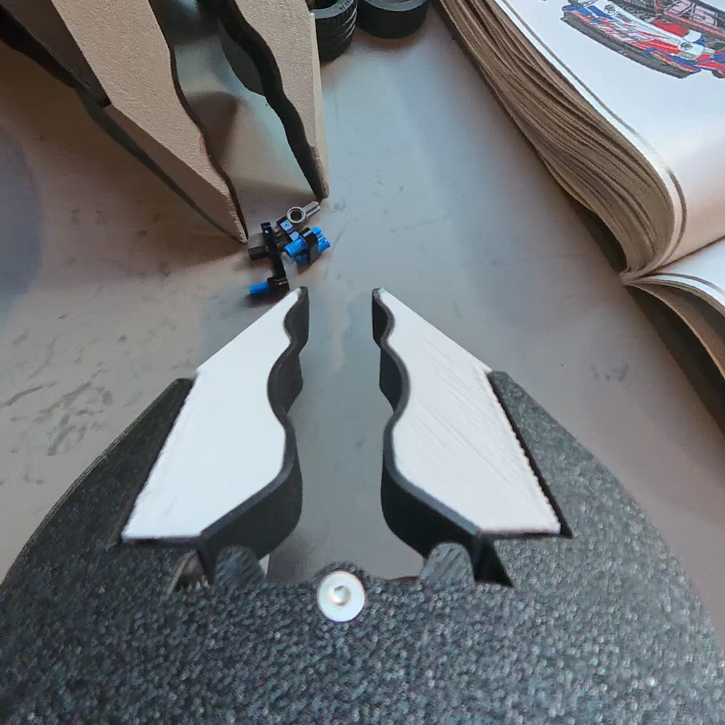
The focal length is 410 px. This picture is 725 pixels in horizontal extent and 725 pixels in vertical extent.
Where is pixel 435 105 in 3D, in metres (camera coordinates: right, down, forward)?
(0.036, -0.129, 0.195)

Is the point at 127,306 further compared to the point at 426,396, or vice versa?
the point at 127,306

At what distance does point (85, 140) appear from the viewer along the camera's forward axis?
16.7 centimetres

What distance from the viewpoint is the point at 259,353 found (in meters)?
0.101

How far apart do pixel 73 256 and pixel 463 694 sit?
0.188m

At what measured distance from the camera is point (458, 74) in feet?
0.656

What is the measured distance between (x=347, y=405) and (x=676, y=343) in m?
0.151

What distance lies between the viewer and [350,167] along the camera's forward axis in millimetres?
183

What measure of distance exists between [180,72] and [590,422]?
0.797ft

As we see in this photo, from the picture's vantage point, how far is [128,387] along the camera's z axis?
6.05 inches

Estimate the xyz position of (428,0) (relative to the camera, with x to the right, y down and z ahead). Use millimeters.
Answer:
(33, -181, 192)

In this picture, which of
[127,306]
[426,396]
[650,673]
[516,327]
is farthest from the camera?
[516,327]

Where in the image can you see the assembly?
(285, 243)

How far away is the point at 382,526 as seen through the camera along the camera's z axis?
0.159m

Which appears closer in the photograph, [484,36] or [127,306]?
[127,306]

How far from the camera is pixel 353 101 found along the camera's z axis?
18.9cm

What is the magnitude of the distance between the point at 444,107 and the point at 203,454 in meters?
0.200

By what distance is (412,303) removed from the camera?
0.578 ft
